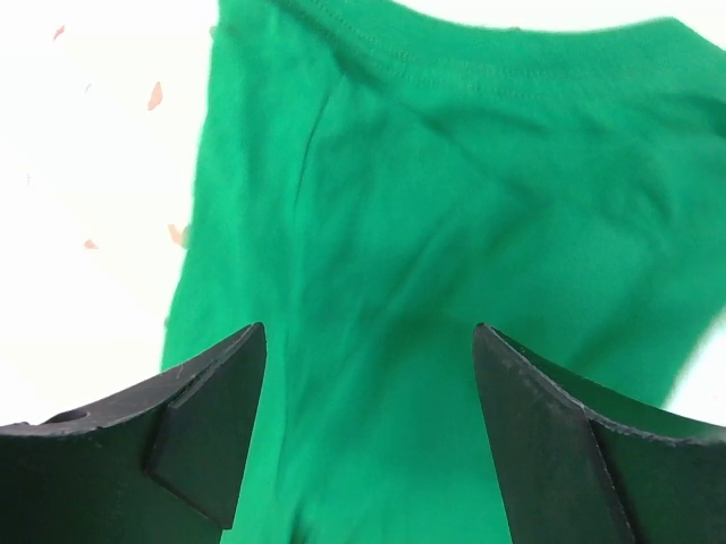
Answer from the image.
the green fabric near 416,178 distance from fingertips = 7 cm
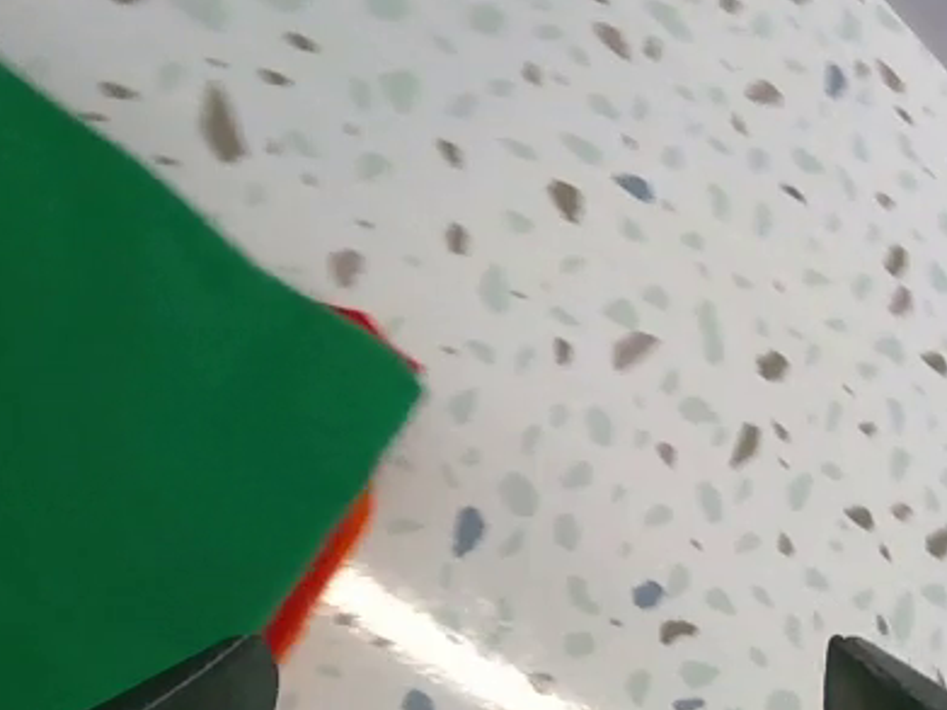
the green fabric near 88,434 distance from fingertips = 19 cm
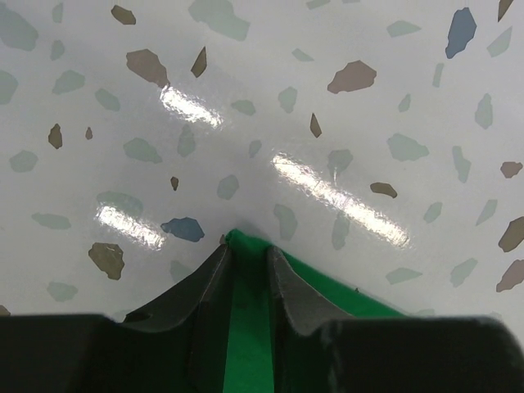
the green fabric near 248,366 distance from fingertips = 6 cm
